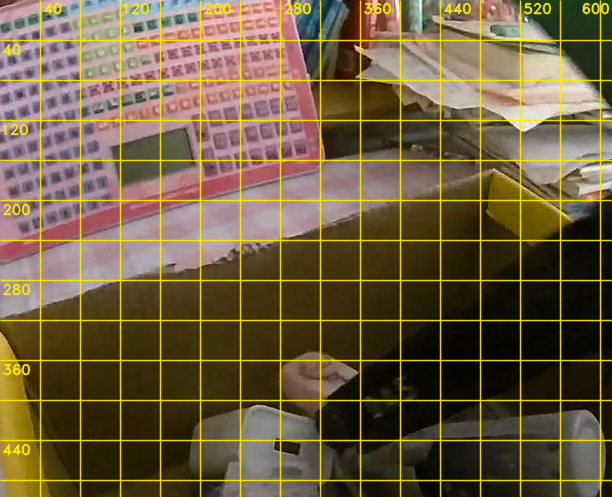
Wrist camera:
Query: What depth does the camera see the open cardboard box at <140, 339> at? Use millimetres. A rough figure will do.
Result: 205 millimetres
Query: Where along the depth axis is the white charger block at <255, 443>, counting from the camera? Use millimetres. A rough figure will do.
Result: 198 millimetres
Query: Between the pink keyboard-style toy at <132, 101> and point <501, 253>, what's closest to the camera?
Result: point <501, 253>
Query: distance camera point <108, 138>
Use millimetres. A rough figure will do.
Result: 444 millimetres
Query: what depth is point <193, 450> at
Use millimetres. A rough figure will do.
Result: 227 millimetres
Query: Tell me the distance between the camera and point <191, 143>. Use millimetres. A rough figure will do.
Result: 475 millimetres
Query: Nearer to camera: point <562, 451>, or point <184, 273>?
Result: point <562, 451>
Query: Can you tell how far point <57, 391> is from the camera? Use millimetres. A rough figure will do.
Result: 195 millimetres
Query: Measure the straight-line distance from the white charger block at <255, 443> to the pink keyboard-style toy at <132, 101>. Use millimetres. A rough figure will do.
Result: 347 millimetres
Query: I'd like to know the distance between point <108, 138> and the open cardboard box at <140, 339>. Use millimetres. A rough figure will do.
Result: 290 millimetres
